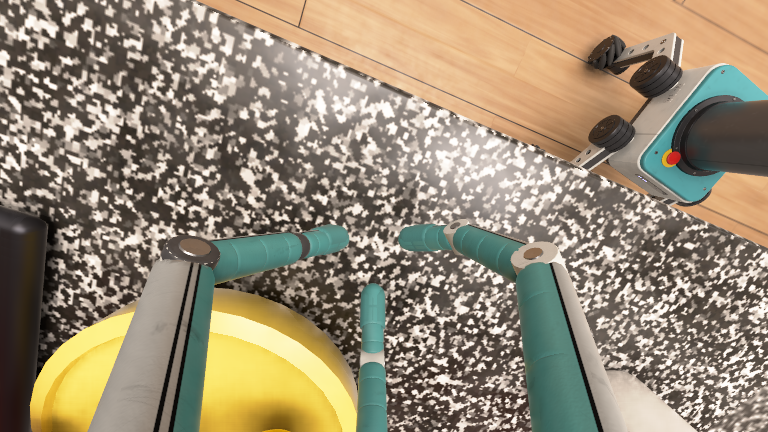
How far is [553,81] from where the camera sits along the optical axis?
1051 millimetres

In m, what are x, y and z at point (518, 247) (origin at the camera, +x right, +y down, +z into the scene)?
(0.045, 0.011, 0.097)

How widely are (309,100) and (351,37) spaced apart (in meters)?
0.954

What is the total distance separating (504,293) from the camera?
9.54 inches

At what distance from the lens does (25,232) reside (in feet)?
0.629

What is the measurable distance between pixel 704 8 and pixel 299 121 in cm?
157.0

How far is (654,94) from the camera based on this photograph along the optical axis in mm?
776

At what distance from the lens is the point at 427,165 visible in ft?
0.686

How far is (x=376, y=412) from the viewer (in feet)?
0.431

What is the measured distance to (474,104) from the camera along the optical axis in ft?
3.483

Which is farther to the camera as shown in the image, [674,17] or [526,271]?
[674,17]

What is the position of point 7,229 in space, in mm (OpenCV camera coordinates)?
(-246, 9, 188)

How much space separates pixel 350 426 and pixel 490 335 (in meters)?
0.135

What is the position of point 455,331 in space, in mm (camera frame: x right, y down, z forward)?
(62, 101, 251)

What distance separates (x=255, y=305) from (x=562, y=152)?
49.32 inches

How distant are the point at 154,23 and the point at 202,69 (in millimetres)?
35

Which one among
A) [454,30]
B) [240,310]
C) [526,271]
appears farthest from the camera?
[454,30]

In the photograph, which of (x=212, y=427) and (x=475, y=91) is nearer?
(x=212, y=427)

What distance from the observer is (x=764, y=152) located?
0.573 metres

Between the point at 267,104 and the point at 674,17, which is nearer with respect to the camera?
the point at 267,104

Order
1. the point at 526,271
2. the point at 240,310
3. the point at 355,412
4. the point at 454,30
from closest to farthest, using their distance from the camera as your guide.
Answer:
the point at 526,271 < the point at 240,310 < the point at 355,412 < the point at 454,30

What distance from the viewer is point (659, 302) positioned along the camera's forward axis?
252 mm

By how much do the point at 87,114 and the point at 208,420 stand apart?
22.7 cm
